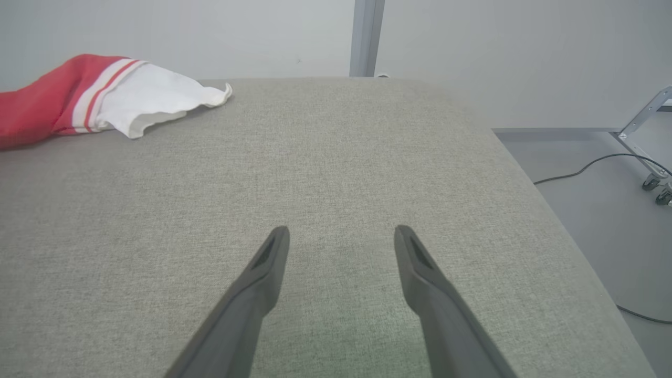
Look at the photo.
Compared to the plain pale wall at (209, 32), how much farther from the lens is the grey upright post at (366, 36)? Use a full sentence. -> The depth of the grey upright post at (366, 36) minus the depth of the plain pale wall at (209, 32) comes out to 3 inches.
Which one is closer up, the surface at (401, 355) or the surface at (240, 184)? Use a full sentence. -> From the camera's viewpoint, the closer of the surface at (401, 355) and the surface at (240, 184) is the surface at (401, 355).
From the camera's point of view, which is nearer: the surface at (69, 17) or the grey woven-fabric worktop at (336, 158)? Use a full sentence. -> Of the surface at (69, 17) and the grey woven-fabric worktop at (336, 158), the lower depth value goes to the grey woven-fabric worktop at (336, 158).
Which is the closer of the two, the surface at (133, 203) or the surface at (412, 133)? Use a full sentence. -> In this photo, of the surface at (133, 203) and the surface at (412, 133), the one closer to the camera is the surface at (133, 203).
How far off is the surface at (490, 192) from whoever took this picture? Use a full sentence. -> Measured from the camera, the surface at (490, 192) is 10 inches away.
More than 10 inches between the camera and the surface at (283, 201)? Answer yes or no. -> no
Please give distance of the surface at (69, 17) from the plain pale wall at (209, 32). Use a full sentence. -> In the real scene, the surface at (69, 17) and the plain pale wall at (209, 32) are separated by 9 inches, point to point.
